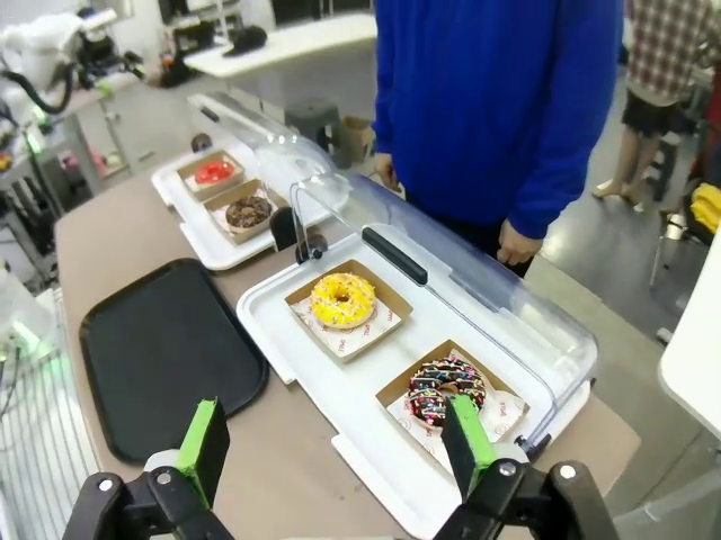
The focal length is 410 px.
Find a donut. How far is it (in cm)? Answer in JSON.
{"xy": [344, 297], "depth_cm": 59.3}
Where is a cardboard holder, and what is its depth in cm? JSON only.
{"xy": [386, 295], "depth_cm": 60.0}
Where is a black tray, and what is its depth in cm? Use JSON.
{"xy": [166, 345], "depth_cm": 58.7}
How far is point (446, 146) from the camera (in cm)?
67.6
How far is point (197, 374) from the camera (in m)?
0.549
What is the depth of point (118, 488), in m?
0.076
